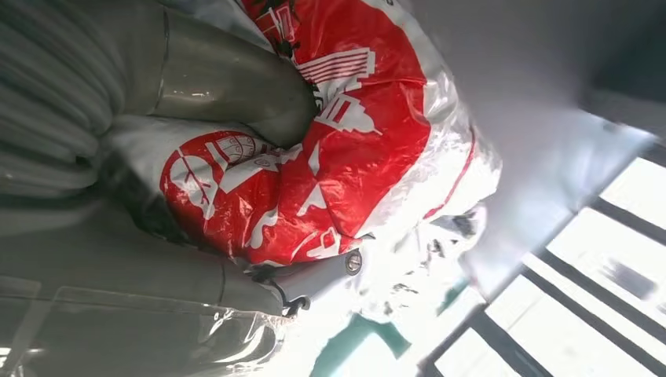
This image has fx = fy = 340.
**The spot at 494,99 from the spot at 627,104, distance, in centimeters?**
12.2 centimeters

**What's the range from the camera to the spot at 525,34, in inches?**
7.7 inches

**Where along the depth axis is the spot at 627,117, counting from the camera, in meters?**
0.255 meters

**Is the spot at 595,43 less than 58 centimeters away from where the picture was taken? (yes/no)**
Yes

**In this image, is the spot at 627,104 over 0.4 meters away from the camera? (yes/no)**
No

